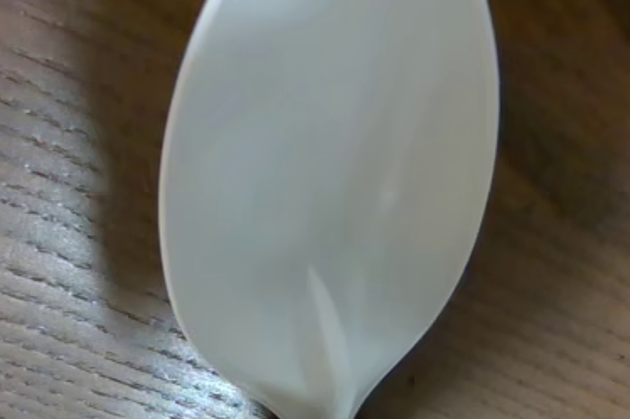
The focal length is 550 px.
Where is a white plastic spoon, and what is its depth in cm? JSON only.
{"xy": [327, 164], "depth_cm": 6.8}
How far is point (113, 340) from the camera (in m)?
0.082
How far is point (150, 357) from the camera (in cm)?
8.4
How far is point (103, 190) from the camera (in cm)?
7.0
